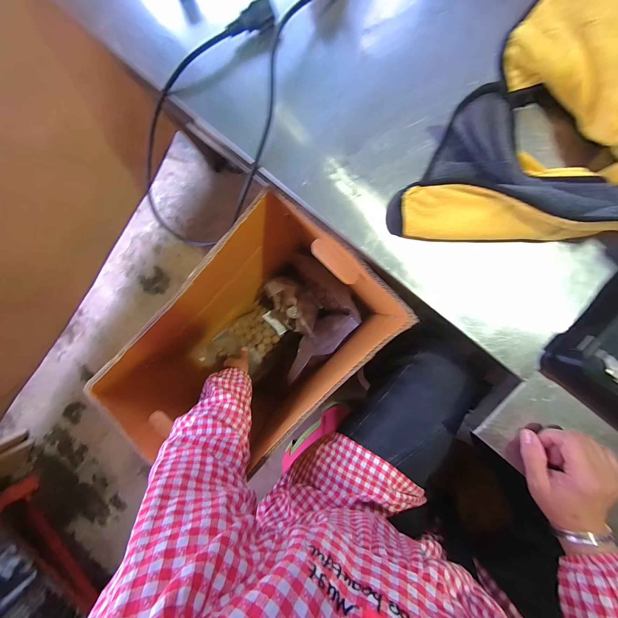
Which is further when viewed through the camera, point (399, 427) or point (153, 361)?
point (153, 361)

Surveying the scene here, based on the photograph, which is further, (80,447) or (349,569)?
(80,447)

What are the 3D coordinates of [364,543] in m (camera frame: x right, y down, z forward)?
(0.048, 0.203, 0.225)

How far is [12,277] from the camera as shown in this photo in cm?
70.8

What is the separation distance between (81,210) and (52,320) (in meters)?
0.394

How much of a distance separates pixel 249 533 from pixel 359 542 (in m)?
0.094

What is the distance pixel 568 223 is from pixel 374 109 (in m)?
0.250

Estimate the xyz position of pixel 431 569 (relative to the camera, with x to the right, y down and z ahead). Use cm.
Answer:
(9.9, 21.1, 21.0)

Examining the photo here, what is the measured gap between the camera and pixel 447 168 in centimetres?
30.2

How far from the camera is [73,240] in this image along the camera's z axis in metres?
0.753

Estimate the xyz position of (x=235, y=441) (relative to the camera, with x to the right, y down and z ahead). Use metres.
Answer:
(-0.100, 0.182, 0.357)

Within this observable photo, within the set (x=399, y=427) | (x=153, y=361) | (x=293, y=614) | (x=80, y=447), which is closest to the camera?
(x=293, y=614)

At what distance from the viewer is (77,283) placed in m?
0.851

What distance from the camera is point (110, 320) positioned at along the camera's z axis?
0.957 m

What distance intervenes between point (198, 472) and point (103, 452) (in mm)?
1038

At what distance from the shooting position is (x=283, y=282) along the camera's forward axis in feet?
2.425

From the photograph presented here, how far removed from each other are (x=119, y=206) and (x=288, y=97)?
0.727m

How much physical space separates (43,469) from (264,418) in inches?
38.74

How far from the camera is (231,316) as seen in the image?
0.721 meters

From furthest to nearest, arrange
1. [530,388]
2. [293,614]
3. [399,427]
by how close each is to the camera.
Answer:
1. [399,427]
2. [530,388]
3. [293,614]

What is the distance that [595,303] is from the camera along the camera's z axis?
289 mm

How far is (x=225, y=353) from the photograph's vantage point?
0.736 meters

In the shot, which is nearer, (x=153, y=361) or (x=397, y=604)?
(x=397, y=604)
